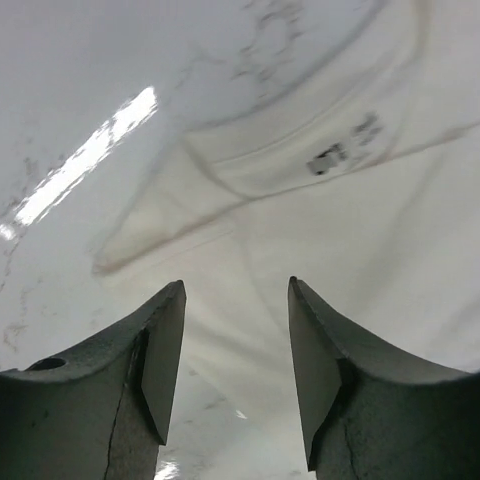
Measure the gap from the fingertips to the white t-shirt at (420, 244).
(A) 16.2 centimetres
(B) 8.7 centimetres
(C) 4.7 centimetres
(D) 30.2 centimetres
Answer:
A
